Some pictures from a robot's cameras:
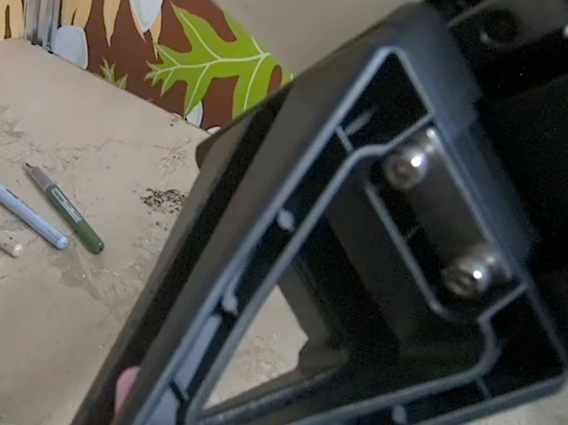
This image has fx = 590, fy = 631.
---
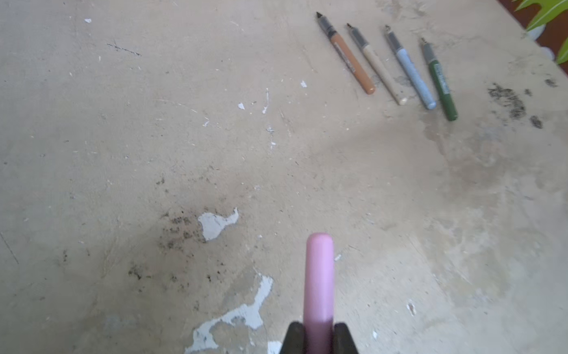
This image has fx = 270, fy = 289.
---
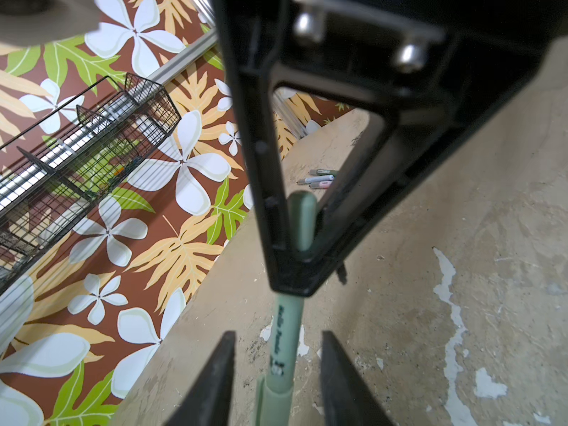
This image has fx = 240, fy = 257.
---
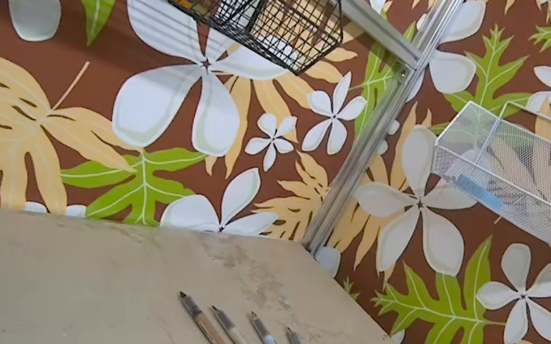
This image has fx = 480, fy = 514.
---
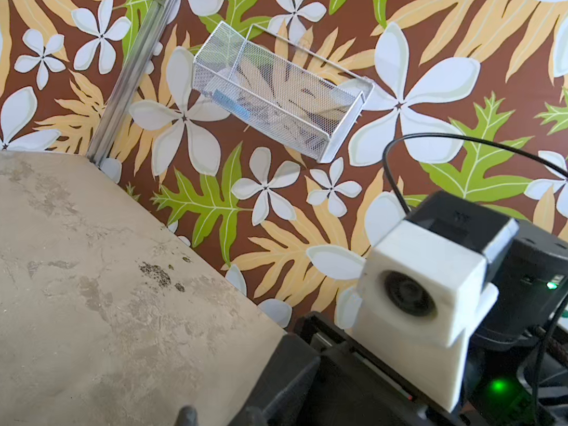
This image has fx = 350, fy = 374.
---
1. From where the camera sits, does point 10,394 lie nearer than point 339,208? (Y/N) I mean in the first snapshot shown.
N.
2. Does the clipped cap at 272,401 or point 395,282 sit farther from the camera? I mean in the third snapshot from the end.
I think point 395,282.
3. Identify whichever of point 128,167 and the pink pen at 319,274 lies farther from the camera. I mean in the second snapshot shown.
Point 128,167, it's more distant.
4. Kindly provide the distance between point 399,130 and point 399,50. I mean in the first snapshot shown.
About 1.2 centimeters apart.
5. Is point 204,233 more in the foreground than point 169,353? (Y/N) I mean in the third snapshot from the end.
N.
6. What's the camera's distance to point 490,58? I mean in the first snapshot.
It's roughly 11.5 centimeters from the lens.
